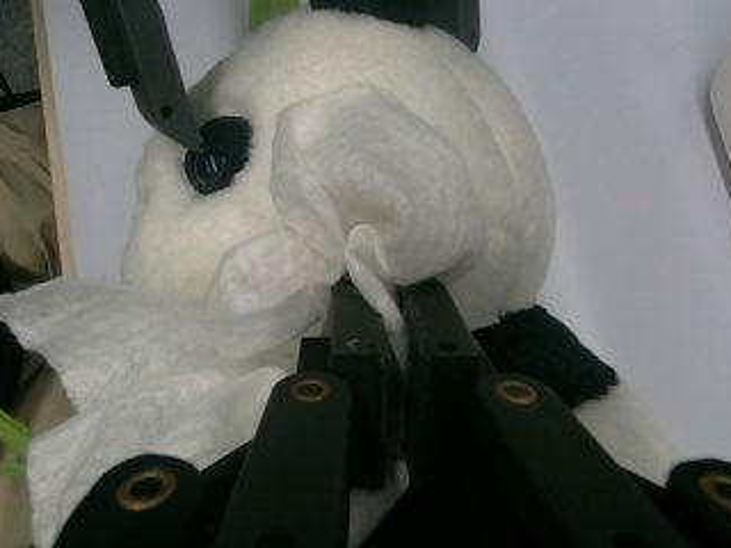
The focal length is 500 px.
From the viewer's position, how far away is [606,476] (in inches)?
2.23

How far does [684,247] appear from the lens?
9.82 inches

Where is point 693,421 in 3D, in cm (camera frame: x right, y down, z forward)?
(14.5, 6.6, 22.9)

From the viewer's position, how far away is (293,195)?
0.330ft

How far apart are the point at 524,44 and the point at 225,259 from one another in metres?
0.23

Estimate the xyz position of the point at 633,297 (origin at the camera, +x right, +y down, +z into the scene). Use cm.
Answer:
(12.6, 1.1, 24.1)

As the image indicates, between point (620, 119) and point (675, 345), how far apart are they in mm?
116

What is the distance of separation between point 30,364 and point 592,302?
0.35m

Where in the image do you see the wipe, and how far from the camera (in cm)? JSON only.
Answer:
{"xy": [193, 352], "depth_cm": 10.8}

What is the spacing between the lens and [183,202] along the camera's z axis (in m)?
0.13

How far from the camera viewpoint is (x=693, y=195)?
0.26m

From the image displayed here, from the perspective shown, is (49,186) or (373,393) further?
(49,186)

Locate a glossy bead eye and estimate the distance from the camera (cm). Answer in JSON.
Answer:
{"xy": [213, 167], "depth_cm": 12.2}

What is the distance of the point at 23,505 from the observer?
11.42 inches

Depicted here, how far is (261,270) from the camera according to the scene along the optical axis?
10.5 cm

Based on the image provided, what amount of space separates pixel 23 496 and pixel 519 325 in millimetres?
331

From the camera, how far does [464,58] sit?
0.430ft

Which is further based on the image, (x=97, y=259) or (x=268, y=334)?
(x=97, y=259)

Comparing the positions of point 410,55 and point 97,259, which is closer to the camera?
point 410,55
